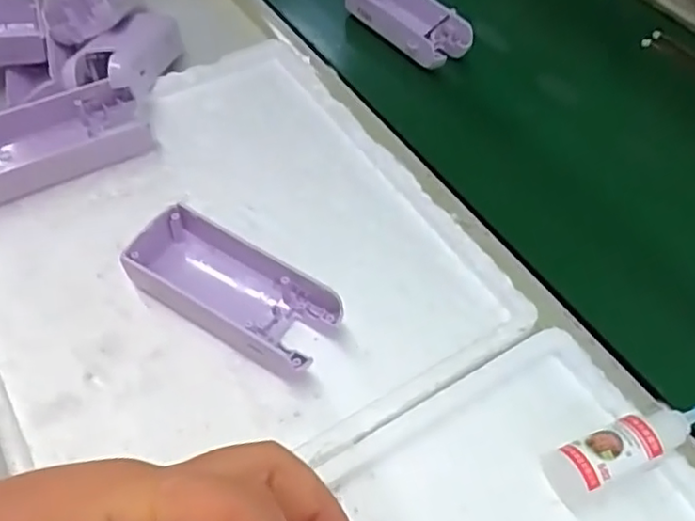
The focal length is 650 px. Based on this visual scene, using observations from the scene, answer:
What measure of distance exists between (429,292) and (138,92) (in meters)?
0.223

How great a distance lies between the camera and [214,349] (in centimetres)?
32.1

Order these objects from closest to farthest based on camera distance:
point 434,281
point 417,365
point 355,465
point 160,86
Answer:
point 355,465 → point 417,365 → point 434,281 → point 160,86

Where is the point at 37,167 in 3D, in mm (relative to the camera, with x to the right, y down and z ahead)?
(-177, -53, 364)

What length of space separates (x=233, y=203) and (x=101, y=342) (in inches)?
4.35

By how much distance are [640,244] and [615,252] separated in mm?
16

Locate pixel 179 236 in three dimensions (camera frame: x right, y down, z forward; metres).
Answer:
(-0.091, -0.013, 0.348)

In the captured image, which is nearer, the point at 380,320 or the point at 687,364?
the point at 380,320

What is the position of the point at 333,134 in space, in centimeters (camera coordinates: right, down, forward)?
(-0.9, -8.0, 40.8)

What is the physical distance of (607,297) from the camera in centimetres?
40.6

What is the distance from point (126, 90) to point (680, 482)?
0.364 m

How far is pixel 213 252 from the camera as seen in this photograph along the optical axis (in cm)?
34.8

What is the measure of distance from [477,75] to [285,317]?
0.916 ft

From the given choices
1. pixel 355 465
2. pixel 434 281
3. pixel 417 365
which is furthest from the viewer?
pixel 434 281

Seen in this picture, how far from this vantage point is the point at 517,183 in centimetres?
44.8

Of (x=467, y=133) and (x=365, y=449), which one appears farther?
(x=467, y=133)

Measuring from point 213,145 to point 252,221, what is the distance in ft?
0.233

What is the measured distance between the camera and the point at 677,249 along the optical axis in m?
0.412

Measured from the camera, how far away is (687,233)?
41.6 cm

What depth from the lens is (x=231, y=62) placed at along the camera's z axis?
447 mm

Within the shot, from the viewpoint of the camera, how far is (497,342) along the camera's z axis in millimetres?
324

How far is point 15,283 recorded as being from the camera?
1.125ft

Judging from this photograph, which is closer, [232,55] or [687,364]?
[687,364]
